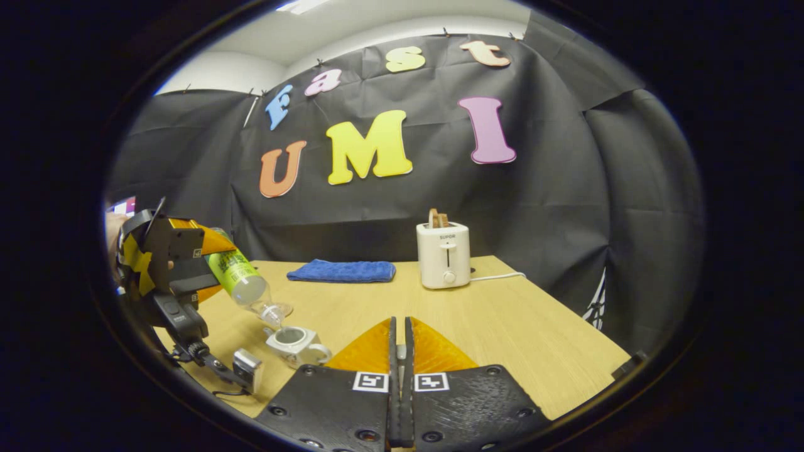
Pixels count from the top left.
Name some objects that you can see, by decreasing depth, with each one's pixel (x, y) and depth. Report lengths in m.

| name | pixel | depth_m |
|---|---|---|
| blue letter | [274, 108] | 0.840 |
| orange letter | [269, 188] | 0.830 |
| yellow letter | [384, 138] | 0.694 |
| blue towel | [318, 270] | 0.616 |
| pink letter | [492, 147] | 0.566 |
| white toaster | [443, 253] | 0.452 |
| white mug | [296, 346] | 0.169 |

